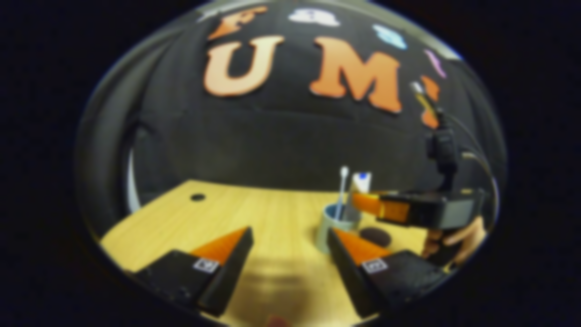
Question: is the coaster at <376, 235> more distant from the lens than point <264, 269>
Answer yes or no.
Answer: yes

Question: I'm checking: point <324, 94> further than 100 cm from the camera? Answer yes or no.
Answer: no

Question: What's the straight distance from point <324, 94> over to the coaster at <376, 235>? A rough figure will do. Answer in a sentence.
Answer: The direct distance between point <324, 94> and the coaster at <376, 235> works out to 53 cm.

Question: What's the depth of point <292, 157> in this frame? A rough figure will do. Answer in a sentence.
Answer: Along the camera's viewing axis, point <292, 157> is 53 cm out.

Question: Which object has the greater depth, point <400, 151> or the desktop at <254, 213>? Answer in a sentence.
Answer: Of point <400, 151> and the desktop at <254, 213>, the one sitting further away is point <400, 151>.

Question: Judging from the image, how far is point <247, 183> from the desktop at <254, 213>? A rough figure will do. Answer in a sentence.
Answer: The 3D distance between point <247, 183> and the desktop at <254, 213> comes to 22 cm.

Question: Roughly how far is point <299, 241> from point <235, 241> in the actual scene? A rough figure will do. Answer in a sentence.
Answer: The Euclidean distance from point <299, 241> to point <235, 241> measures 22 cm.

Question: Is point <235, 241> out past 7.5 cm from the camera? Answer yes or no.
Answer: yes

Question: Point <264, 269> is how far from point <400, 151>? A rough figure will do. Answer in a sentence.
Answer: From point <400, 151> to point <264, 269> it is 70 cm.

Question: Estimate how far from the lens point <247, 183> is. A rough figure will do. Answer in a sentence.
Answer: The distance between the camera and point <247, 183> comes out to 56 cm.

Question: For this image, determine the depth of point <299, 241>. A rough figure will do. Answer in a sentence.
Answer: Point <299, 241> appears at a camera distance of 28 cm.

